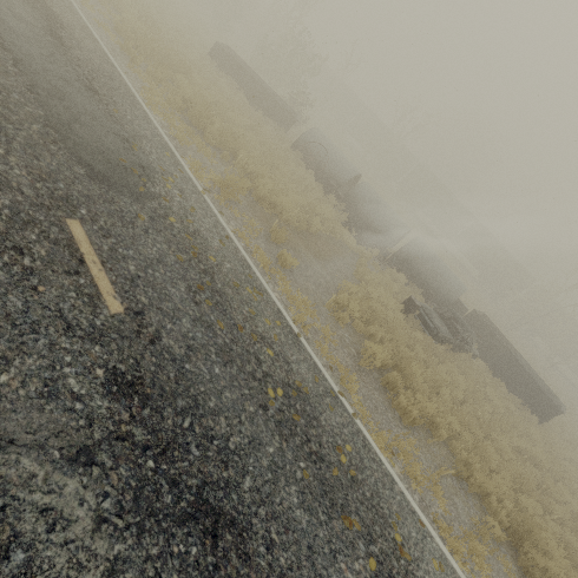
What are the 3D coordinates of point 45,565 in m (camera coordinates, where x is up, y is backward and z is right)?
(-1.87, -2.83, -1.65)

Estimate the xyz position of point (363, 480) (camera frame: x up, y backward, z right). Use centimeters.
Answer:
(-285, -591, 114)

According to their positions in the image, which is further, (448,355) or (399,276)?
(399,276)

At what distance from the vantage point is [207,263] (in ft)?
21.9

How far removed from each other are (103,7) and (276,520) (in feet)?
55.7

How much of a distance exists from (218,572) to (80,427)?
1753 millimetres

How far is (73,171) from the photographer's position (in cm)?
566

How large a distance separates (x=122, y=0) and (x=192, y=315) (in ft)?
52.6

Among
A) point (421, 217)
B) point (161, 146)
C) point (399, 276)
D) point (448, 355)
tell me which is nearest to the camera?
point (161, 146)

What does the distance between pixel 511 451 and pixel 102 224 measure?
13146 millimetres

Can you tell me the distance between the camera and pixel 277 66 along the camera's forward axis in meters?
28.9

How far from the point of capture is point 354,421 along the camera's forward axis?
270 inches

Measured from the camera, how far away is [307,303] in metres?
8.87

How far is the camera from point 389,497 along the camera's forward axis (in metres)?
6.13

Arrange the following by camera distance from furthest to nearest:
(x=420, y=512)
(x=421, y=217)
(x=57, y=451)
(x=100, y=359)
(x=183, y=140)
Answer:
(x=421, y=217), (x=183, y=140), (x=420, y=512), (x=100, y=359), (x=57, y=451)

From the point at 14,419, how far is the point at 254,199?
880 centimetres

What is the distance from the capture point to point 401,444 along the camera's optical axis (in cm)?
762

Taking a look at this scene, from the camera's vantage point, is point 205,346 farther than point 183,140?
No

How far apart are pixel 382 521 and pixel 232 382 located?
2933 millimetres

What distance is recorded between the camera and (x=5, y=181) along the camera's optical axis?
15.3 feet

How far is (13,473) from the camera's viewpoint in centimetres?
301

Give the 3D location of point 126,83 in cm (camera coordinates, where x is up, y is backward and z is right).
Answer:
(545, -968, -426)
